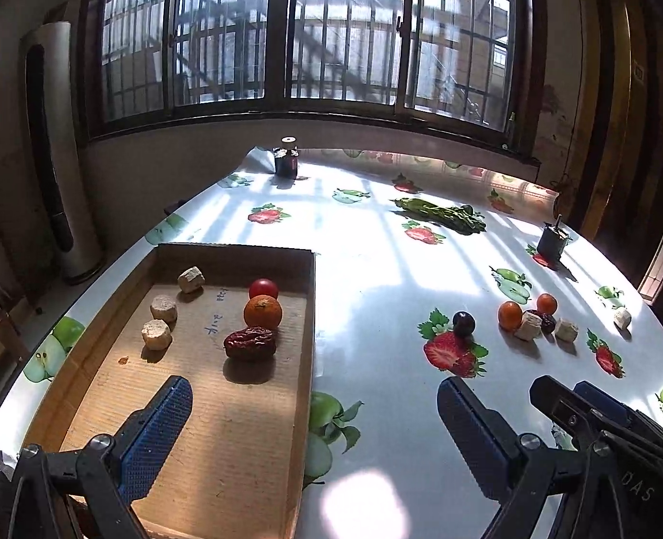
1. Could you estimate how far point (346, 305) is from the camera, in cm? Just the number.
31.7
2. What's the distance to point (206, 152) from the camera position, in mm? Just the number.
1350
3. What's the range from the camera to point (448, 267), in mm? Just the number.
401
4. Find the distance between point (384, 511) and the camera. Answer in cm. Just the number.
14.4
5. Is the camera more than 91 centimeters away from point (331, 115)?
Yep.
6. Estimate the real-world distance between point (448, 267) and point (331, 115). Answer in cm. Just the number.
110.9
